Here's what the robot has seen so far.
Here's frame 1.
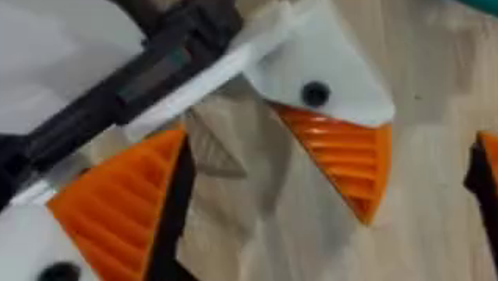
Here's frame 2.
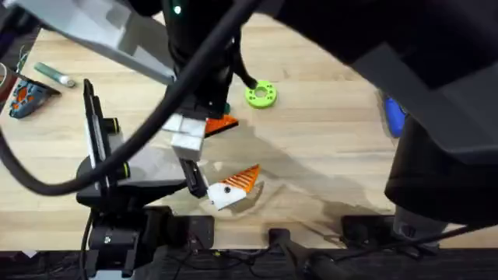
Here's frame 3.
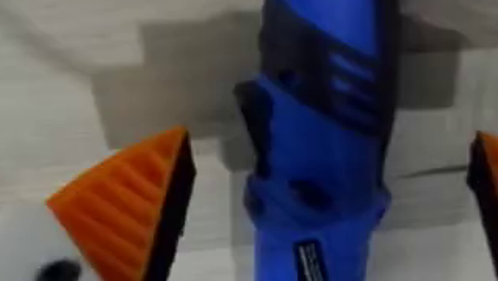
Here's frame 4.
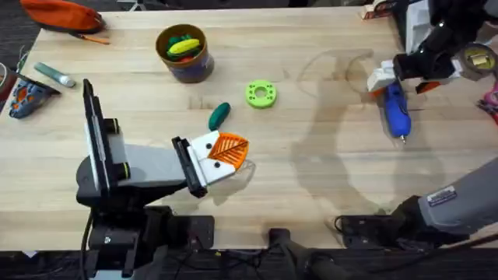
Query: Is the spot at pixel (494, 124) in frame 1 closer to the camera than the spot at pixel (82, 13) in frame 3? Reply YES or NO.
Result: NO
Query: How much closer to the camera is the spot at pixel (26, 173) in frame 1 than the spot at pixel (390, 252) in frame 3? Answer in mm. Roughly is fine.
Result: 38
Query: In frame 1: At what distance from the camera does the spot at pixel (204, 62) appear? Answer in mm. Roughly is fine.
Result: 199
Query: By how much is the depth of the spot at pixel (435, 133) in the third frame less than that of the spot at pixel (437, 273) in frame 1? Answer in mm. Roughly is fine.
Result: 224
